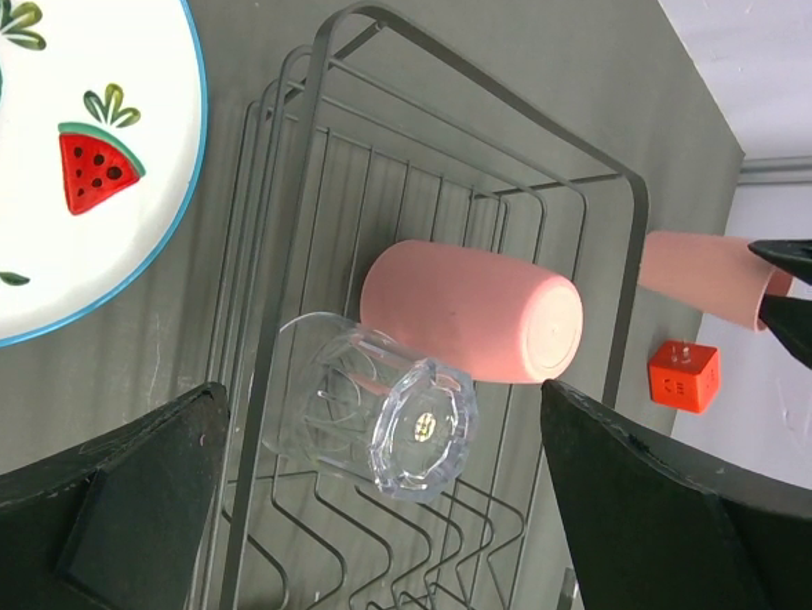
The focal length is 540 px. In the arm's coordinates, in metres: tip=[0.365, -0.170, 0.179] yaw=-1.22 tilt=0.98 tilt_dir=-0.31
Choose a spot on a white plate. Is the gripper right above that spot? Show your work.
White plate: pixel (29, 249)
Going straight down, the gripper lands at: (167, 328)
Gap right in the image ≈ -0.058 m
Gap up in the image ≈ 0.040 m
Image right, in the arm's axes = (cos(yaw), sin(yaw)) = (cos(-1.22), sin(-1.22)) = (0.344, -0.939)
Image up, in the arm's axes = (-sin(yaw), cos(yaw)) = (0.939, 0.344)
Move = gap right × image right + gap up × image up = -0.058 × (0.344, -0.939) + 0.040 × (0.939, 0.344) = (0.018, 0.068) m
New position = tip + move = (0.365, -0.170) + (0.018, 0.068) = (0.383, -0.102) m
Length of the move = √(0.018² + 0.068²) = 0.070 m
Lined up (within 0.02 m)? 0.070 ≥ 0.02, so no
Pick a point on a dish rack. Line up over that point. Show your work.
Dish rack: pixel (357, 164)
Going straight down, the gripper lands at: (167, 328)
Gap right in the image ≈ 0.118 m
Gap up in the image ≈ 0.088 m
Image right, in the arm's axes = (cos(yaw), sin(yaw)) = (cos(-1.22), sin(-1.22)) = (0.344, -0.939)
Image up, in the arm's axes = (-sin(yaw), cos(yaw)) = (0.939, 0.344)
Move = gap right × image right + gap up × image up = 0.118 × (0.344, -0.939) + 0.088 × (0.939, 0.344) = (0.123, -0.081) m
New position = tip + move = (0.365, -0.170) + (0.123, -0.081) = (0.488, -0.251) m
Length of the move = √(0.123² + (-0.081)²) = 0.147 m
Lined up to begin with (within 0.02 m)? 0.147 ≥ 0.02, so no
